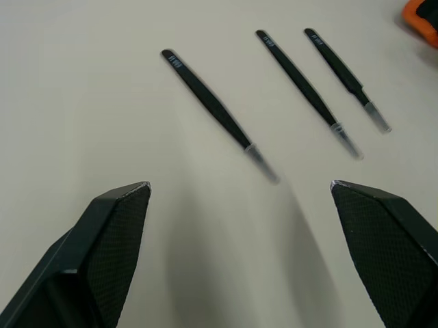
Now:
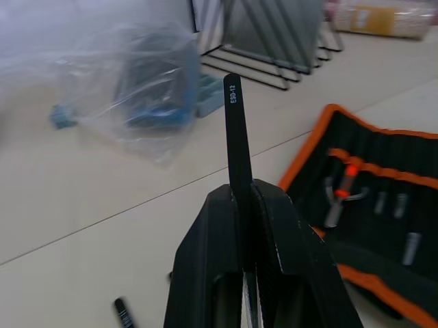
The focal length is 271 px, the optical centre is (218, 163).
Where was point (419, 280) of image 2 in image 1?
out of view
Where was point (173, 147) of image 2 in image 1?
out of view
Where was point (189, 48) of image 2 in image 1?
out of view
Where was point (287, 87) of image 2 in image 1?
out of view
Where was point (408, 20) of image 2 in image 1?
out of view
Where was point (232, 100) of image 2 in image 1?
moved
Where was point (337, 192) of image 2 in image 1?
out of view
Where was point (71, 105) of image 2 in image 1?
out of view
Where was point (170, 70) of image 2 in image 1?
out of view
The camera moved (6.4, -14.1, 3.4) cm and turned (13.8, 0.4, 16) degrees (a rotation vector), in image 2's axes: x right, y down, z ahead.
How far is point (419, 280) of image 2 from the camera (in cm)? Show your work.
In image 1: out of view, so can't triangulate
Depth ≈ 16.5 cm
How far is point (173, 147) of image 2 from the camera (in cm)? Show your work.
In image 1: out of view, so can't triangulate
Depth ≈ 31.4 cm
